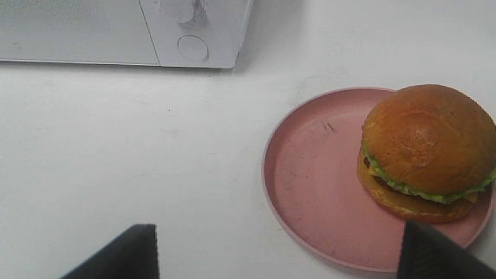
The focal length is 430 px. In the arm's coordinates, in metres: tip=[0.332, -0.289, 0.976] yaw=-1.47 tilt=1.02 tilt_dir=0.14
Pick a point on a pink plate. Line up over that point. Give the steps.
Pink plate: pixel (313, 177)
Where the gripper would land: below the picture
Gap right in the picture ≈ 0.029 m
Gap up in the picture ≈ 0.190 m
Picture right, in the arm's axes = (cos(yaw), sin(yaw)) = (cos(-1.47), sin(-1.47)) = (0.101, -0.995)
Picture up, in the arm's axes = (-sin(yaw), cos(yaw)) = (0.995, 0.101)
Move = gap right · picture right + gap up · picture up = 0.029 · (0.101, -0.995) + 0.190 · (0.995, 0.101) = (0.192, -0.010) m
Goal = tip + move = (0.332, -0.289) + (0.192, -0.010) = (0.524, -0.299) m
Length of the move = √(0.192² + (-0.010)²) = 0.192 m
Lined up to begin with (within 0.02 m)? 0.192 ≥ 0.02, so no
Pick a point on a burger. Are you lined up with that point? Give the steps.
Burger: pixel (429, 150)
Where the gripper would land: below the picture
Gap right in the picture ≈ 0.111 m
Gap up in the picture ≈ 0.148 m
Picture right, in the arm's axes = (cos(yaw), sin(yaw)) = (cos(-1.47), sin(-1.47)) = (0.101, -0.995)
Picture up, in the arm's axes = (-sin(yaw), cos(yaw)) = (0.995, 0.101)
Move = gap right · picture right + gap up · picture up = 0.111 · (0.101, -0.995) + 0.148 · (0.995, 0.101) = (0.158, -0.095) m
Goal = tip + move = (0.332, -0.289) + (0.158, -0.095) = (0.490, -0.384) m
Length of the move = √(0.158² + (-0.095)²) = 0.184 m
Lined up (within 0.02 m)? 0.184 ≥ 0.02, so no
